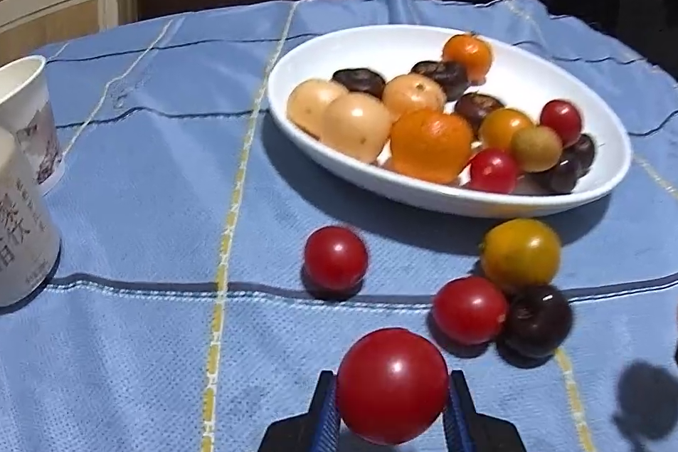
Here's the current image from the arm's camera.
Q1. Measured horizontally, which is nearer the left border of the photo: the red tomato near (394,375) or the paper cup near (34,122)? Answer in JSON.
A1. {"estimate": "the paper cup"}

Q2. In the OpenGL convention, where the camera looks down the negative z axis, which object has a z value nearer to zero, the red tomato near (394,375) or the paper cup near (34,122)? Answer in JSON.
A2. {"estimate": "the red tomato"}

